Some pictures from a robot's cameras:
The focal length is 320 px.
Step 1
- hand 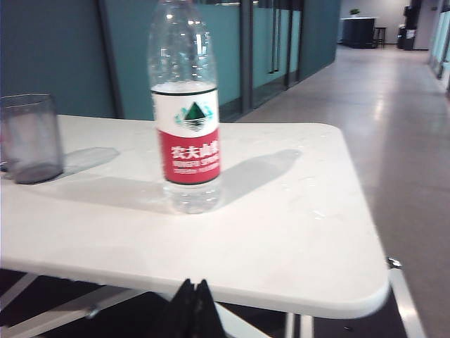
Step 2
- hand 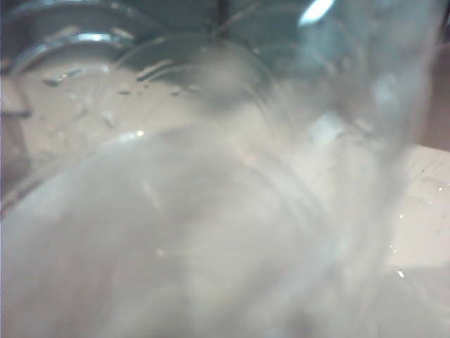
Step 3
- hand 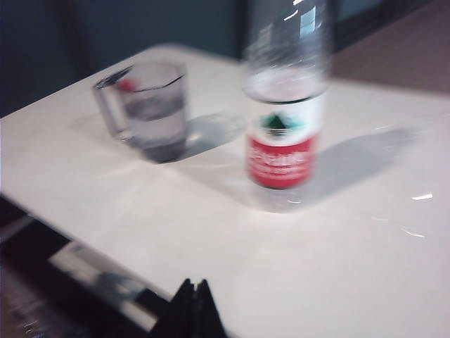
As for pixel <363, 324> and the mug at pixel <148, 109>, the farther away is the mug at pixel <148, 109>.
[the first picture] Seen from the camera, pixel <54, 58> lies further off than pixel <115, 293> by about 1188 millimetres.
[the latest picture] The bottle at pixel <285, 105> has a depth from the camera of 245 millimetres.
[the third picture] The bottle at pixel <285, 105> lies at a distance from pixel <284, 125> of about 17 millimetres.
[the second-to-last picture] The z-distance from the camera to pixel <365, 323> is 179 millimetres.
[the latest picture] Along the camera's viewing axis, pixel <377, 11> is 2911 millimetres out.
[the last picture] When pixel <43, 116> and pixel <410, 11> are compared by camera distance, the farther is pixel <410, 11>.
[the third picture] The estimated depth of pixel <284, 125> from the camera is 256 millimetres.
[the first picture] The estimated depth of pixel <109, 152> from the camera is 513 millimetres.
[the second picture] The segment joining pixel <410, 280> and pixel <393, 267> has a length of 12 millimetres.
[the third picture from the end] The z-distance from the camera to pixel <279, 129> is 607 millimetres.
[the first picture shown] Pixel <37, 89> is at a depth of 1545 millimetres.
